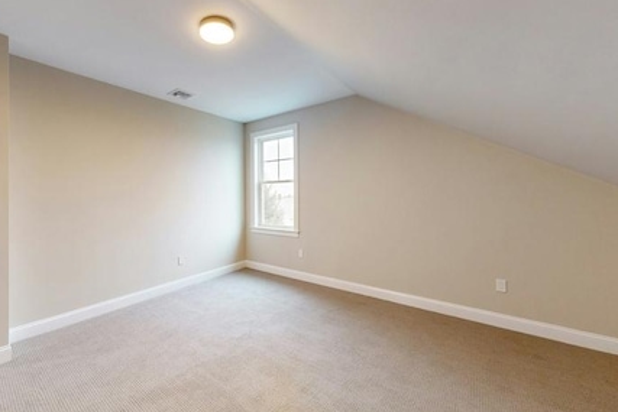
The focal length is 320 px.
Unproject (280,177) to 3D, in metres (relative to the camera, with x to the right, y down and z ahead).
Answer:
(-0.51, -0.45, 5.04)

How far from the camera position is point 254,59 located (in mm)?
2885

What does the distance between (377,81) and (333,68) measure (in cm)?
48

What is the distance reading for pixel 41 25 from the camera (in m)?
2.05

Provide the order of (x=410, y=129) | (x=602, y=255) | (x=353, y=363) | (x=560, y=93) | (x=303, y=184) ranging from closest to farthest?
1. (x=560, y=93)
2. (x=353, y=363)
3. (x=602, y=255)
4. (x=410, y=129)
5. (x=303, y=184)

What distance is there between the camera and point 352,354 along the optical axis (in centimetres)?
270

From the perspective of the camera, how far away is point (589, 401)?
2.33 m

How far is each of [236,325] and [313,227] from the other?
190 centimetres

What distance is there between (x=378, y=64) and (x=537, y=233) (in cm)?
219

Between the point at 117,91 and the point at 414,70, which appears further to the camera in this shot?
the point at 117,91

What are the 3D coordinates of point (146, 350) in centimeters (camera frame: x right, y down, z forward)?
(-136, 120, 252)

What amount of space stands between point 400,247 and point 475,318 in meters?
0.97

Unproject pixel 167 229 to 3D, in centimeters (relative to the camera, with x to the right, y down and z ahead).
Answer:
(-187, 30, 396)

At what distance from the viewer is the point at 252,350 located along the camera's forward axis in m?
2.64

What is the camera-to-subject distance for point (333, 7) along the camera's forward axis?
5.41ft

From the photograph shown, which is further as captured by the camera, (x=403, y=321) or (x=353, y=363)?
(x=403, y=321)

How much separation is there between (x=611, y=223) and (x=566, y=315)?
0.84m

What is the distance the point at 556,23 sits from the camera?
1.15 m

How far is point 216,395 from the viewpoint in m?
2.03

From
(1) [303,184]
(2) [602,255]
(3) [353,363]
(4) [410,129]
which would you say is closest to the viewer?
(3) [353,363]

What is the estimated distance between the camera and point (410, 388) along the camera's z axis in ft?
7.58

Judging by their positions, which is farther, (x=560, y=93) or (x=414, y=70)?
(x=414, y=70)

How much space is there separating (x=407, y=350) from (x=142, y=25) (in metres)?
3.25
